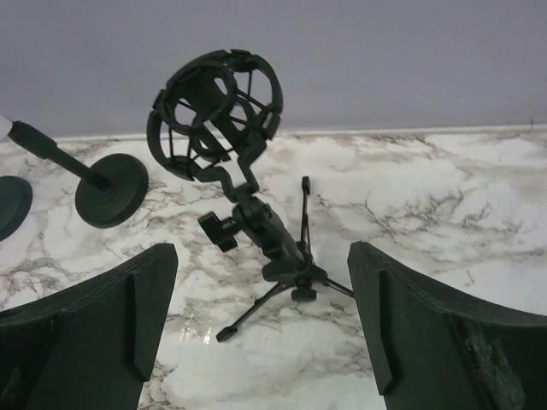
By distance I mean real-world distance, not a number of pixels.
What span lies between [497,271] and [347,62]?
24.1 cm

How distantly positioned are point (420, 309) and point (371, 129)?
1.148ft

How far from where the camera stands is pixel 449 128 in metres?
0.371

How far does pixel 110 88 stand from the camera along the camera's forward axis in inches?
16.48

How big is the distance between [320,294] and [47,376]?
0.294 m

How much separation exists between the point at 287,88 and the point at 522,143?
0.828 ft

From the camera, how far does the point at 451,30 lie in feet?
0.900

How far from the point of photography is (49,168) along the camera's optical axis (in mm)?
525

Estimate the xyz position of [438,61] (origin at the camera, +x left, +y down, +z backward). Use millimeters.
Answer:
(-149, -133, -305)

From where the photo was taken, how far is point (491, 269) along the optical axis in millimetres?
307

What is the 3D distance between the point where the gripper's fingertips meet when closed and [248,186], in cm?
5.0

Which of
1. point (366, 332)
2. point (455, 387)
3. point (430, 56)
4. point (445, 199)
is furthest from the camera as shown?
point (445, 199)

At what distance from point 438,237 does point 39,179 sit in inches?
22.41

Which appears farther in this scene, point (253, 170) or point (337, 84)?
point (253, 170)

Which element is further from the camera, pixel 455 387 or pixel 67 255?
pixel 67 255

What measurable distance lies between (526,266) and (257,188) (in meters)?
0.268

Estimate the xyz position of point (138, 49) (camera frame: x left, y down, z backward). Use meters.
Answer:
(0.144, -0.165, -0.350)

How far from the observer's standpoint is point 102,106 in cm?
45.7

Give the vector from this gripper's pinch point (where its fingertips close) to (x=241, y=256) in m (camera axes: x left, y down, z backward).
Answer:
(0.033, 0.037, -0.230)

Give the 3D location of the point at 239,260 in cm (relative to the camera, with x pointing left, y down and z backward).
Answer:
(4.1, 6.1, -37.8)

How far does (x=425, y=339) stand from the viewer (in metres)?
0.075

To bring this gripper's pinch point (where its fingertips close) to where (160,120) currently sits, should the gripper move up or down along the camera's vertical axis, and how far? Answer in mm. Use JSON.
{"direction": "up", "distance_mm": 77}

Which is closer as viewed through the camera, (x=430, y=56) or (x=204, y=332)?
(x=430, y=56)

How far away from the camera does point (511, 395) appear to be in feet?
0.173

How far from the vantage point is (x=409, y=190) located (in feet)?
1.169

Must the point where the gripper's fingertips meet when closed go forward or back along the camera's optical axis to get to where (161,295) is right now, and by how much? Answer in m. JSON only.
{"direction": "back", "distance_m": 0.019}

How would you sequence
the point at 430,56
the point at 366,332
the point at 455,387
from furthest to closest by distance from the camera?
the point at 430,56 > the point at 366,332 > the point at 455,387
